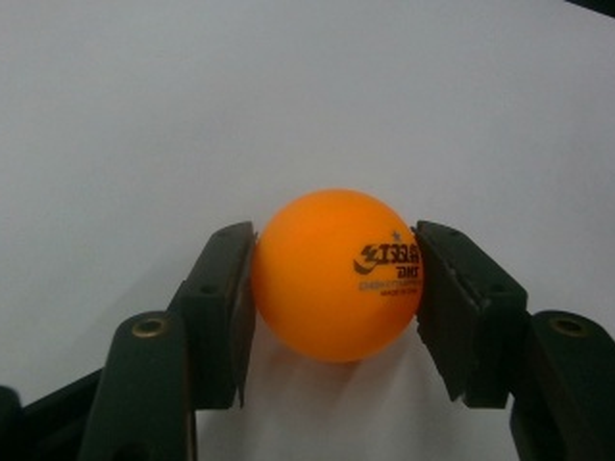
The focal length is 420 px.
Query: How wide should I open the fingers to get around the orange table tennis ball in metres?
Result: 0.032 metres
